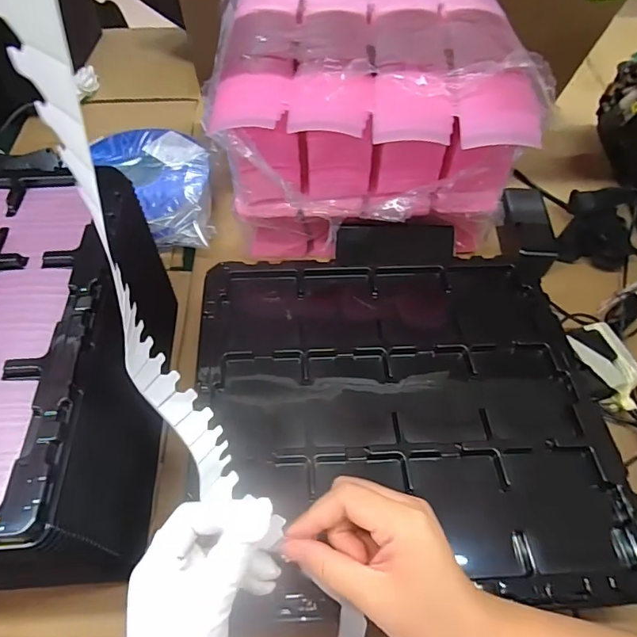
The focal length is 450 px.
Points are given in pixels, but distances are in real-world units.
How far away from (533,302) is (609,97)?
41.4 cm

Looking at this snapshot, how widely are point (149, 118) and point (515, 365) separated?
73.6 centimetres

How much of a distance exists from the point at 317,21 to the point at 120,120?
17.85 inches

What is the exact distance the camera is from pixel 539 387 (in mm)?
521

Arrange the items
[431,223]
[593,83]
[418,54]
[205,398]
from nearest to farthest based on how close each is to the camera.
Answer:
[205,398] < [418,54] < [431,223] < [593,83]

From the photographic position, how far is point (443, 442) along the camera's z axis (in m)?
0.408

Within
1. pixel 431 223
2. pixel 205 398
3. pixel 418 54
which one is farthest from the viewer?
pixel 431 223

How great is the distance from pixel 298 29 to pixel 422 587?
54.1cm

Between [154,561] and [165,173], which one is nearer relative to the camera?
[154,561]

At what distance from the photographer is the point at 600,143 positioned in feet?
2.530

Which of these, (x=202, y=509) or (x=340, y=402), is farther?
(x=340, y=402)

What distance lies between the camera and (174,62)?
99.5 cm

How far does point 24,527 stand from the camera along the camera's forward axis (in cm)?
25.9

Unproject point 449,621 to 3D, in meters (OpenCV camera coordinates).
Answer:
(0.073, 0.170, 0.258)

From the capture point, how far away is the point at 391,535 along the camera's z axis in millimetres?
259

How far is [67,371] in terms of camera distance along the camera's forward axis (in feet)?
1.041

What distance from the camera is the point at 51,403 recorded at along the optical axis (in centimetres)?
30.6

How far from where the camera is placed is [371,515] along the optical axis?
265 mm

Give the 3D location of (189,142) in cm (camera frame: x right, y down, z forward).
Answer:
(-19.3, -26.3, 66.6)

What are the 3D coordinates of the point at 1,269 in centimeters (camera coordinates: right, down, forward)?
(-27.2, -4.2, 37.5)

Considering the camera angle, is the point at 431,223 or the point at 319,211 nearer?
the point at 319,211

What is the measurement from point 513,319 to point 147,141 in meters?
0.568

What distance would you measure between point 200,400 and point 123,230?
17.7cm
